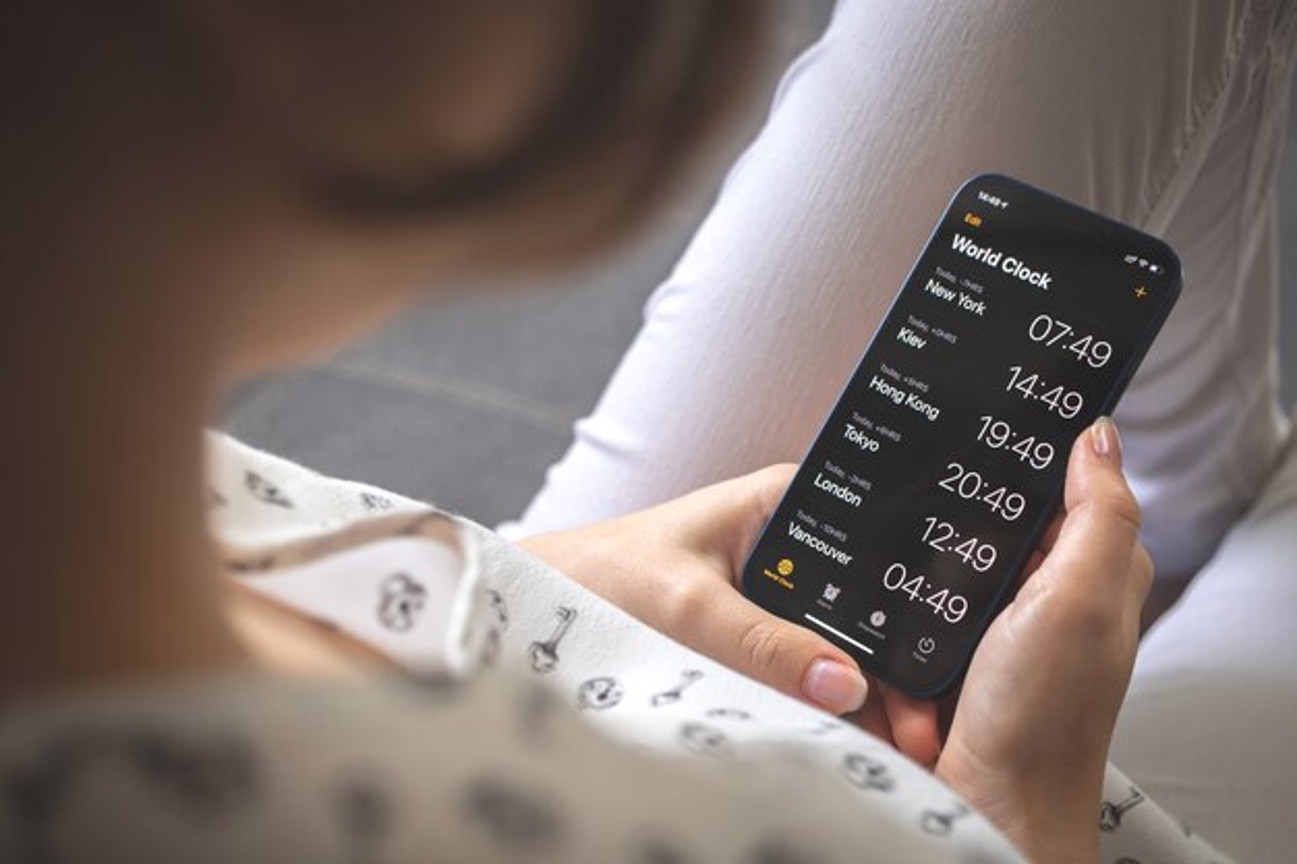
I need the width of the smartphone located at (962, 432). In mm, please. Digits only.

62

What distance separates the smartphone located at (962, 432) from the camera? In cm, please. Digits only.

59.2

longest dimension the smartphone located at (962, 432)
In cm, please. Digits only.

13.2

